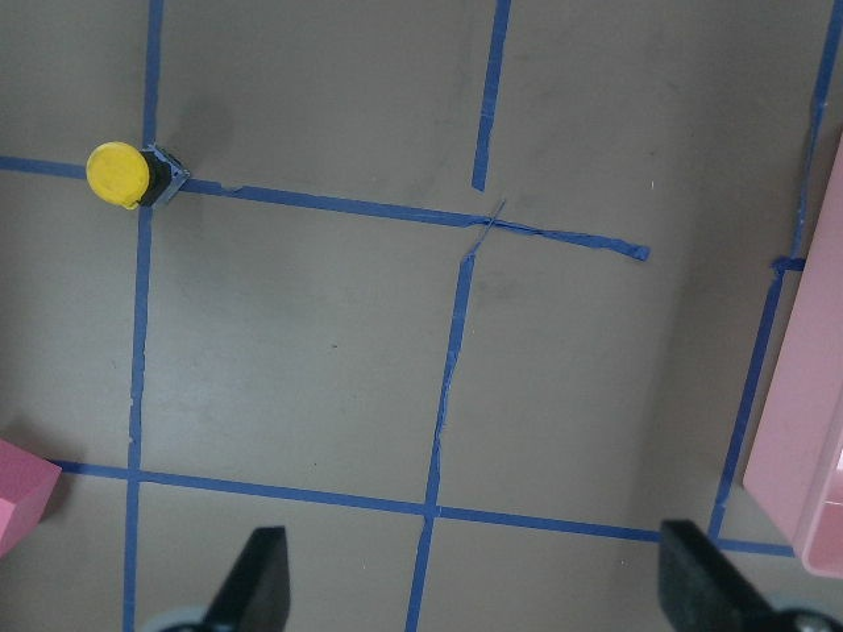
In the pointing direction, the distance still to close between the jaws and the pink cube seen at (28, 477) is 295 millimetres.
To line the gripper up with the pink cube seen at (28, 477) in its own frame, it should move 318 millimetres to the left and 96 millimetres down.
